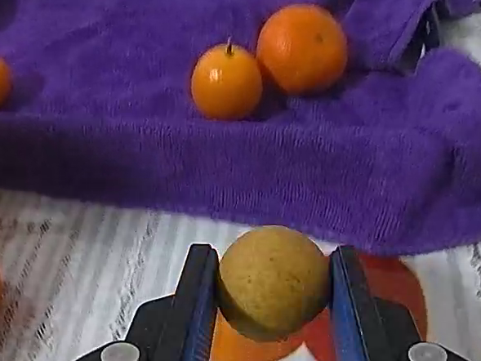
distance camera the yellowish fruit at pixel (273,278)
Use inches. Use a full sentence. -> The distance from the camera to the yellowish fruit at pixel (273,278) is 4.0 in.
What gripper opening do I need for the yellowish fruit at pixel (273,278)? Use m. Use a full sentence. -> Measured across, the yellowish fruit at pixel (273,278) comes to 0.026 m.
